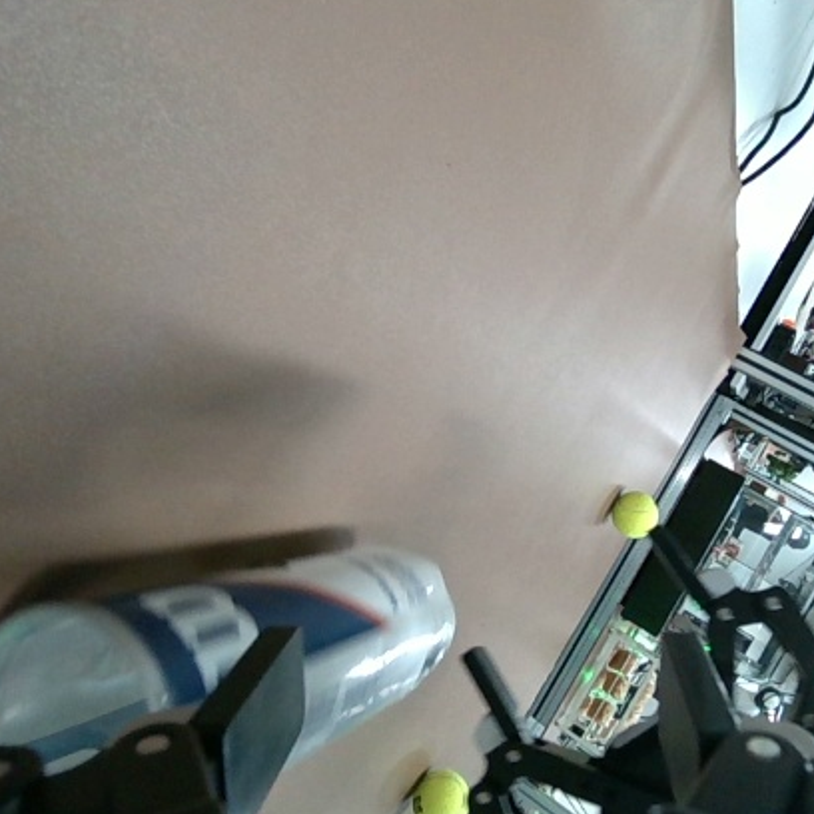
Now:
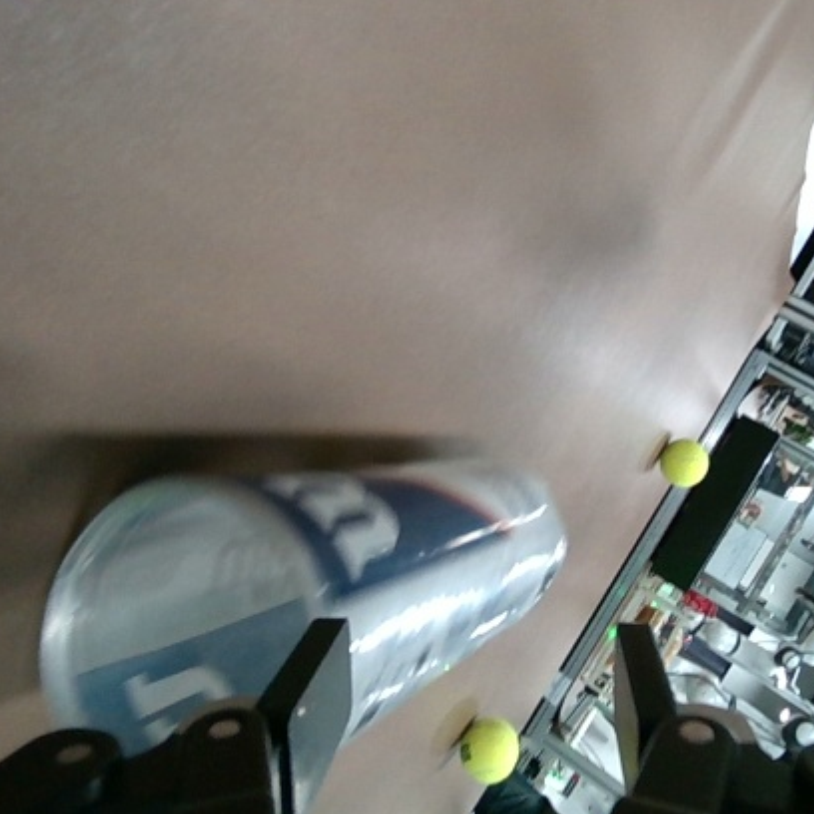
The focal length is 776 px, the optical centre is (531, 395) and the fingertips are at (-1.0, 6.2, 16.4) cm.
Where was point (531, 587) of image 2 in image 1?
[412, 668]
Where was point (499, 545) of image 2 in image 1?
[371, 636]
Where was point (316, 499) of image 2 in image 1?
[184, 614]
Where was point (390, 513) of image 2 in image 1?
[251, 623]
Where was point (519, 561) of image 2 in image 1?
[395, 646]
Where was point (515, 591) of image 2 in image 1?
[395, 670]
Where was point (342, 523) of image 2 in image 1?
[206, 638]
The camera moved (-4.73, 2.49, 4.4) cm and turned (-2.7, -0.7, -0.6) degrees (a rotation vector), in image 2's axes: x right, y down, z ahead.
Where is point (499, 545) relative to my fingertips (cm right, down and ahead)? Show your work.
In image 1: (371, 636)
Lens distortion: small
Corrected for the turn = (371, 636) rotated by (2.7, 0.7, 0.6) degrees = (381, 594)
Shift in x = 381 - 499 = -118 px
Pixels from centre = 381 - 531 = -150 px
Depth = (focal length · move right - pixels from centre · move ahead) / shift = (776 · (-4.73) - (-150) · 4.4) / (-118) = (-3670.48 - (-660)) / (-118) = -3010.48 / (-118) = 25.5 cm
Right of the camera = (x - centre x) · depth / focal length = (499 - 531) · 25.5 / 776 = -1.1 cm
Down from the camera = (y - centre y) · depth / focal length = (545 - 395) · 25.5 / 776 = 4.9 cm
Offset = (right, down, depth) - fingertips = (-1.1, 4.9, 25.5) - (-1.0, 6.2, 16.4) = (-0.1, -1.3, 9.1) cm
If I closed now, would that point be between the fingertips? no
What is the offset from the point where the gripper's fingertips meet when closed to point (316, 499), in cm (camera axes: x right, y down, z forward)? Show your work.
In image 1: (184, 614)
Lens distortion: small
Corrected for the turn = (184, 614) rotated by (2.7, 0.7, 0.6) degrees = (197, 570)
Shift in x = 197 - 316 = -119 px
Pixels from centre = 197 - 531 = -334 px
Depth = (focal length · move right - pixels from centre · move ahead) / shift = (776 · (-4.73) - (-334) · 4.4) / (-119) = (-3670.48 - (-1469.6)) / (-119) = -2200.88 / (-119) = 18.5 cm
Right of the camera = (x - centre x) · depth / focal length = (316 - 531) · 18.5 / 776 = -5.1 cm
Down from the camera = (y - centre y) · depth / focal length = (499 - 395) · 18.5 / 776 = 2.5 cm
Offset = (right, down, depth) - fingertips = (-5.1, 2.5, 18.5) - (-1.0, 6.2, 16.4) = (-4.1, -3.7, 2.1) cm
If I closed now, would that point be between the fingertips? no
